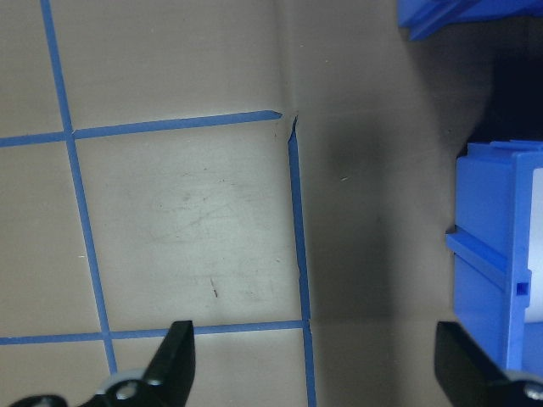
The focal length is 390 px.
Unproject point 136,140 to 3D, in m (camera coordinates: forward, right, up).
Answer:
(0.422, -0.149, 0.069)

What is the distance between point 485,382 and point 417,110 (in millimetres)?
341

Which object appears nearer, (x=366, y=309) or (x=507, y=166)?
(x=507, y=166)

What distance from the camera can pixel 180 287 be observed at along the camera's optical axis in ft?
1.484

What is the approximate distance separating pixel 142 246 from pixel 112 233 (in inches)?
1.46

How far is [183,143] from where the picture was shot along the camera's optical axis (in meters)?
0.420

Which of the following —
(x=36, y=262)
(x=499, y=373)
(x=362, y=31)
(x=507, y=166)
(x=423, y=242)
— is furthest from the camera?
(x=36, y=262)

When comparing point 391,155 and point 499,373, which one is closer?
point 499,373

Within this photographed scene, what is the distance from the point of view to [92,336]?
471 mm

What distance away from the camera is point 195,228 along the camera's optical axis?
17.22 inches

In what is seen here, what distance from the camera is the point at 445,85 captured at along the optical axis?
1.292 ft

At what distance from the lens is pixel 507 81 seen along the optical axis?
39.0 centimetres

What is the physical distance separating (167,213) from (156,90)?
13.2 centimetres

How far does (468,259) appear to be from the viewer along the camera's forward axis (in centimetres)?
37.5

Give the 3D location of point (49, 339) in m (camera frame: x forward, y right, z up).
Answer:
(0.476, -0.274, -0.165)

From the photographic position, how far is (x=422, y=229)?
42.4 centimetres

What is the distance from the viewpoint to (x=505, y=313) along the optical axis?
1.035 feet

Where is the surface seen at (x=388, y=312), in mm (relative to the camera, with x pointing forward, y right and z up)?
(445, 128, -123)

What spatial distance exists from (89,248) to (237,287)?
0.176 meters

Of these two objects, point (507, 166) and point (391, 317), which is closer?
point (507, 166)

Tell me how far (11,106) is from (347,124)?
1.182 feet

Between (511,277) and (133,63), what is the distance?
400 millimetres

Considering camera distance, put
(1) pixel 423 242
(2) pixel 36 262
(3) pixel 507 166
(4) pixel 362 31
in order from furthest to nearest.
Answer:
(2) pixel 36 262 → (1) pixel 423 242 → (4) pixel 362 31 → (3) pixel 507 166
